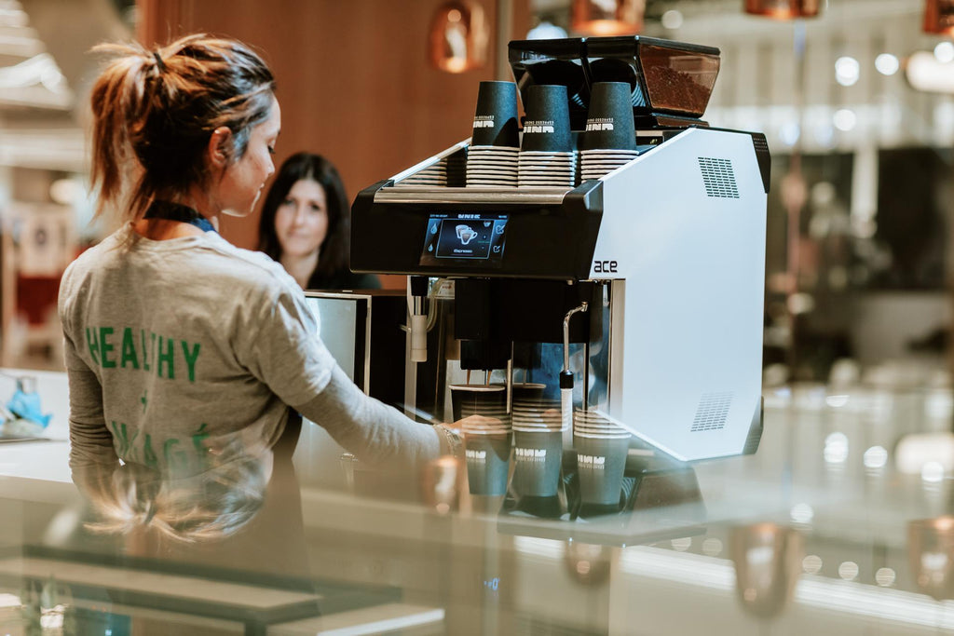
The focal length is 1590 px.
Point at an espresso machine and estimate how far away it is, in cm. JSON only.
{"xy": [594, 263], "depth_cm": 214.4}
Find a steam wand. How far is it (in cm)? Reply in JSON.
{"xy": [567, 372], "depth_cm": 224.0}
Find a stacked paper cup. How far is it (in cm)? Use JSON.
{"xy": [537, 441], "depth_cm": 217.2}
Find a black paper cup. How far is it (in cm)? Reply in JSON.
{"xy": [609, 118], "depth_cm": 222.2}
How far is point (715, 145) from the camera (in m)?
2.369
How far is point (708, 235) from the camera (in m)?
2.334
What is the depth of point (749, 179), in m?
2.426
